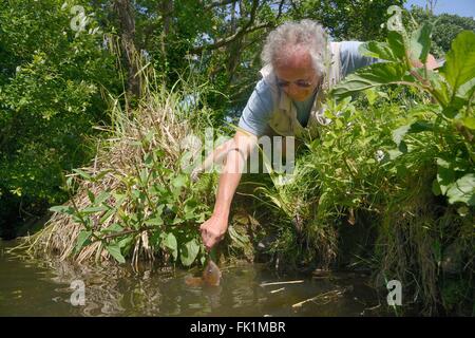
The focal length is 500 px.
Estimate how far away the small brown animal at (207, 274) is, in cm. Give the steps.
Edges: (185, 277), (221, 277)
Physical size ≈ 19.1 cm
Apparent size = 221 - 185 = 36 px
Depth = focal length * physical size / apparent size = 500 * 19.1 / 36 = 265.3 cm
